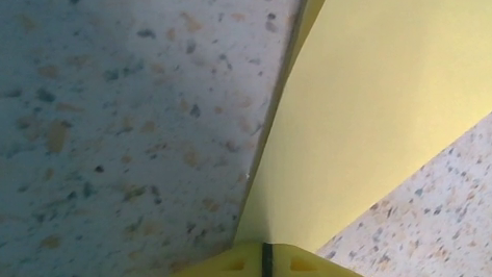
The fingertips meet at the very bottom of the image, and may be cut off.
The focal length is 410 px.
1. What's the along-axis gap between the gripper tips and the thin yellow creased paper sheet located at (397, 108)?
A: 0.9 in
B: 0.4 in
A
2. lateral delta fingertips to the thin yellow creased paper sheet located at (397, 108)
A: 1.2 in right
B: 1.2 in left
A
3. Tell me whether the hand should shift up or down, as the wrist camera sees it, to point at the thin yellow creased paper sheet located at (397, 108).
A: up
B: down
A
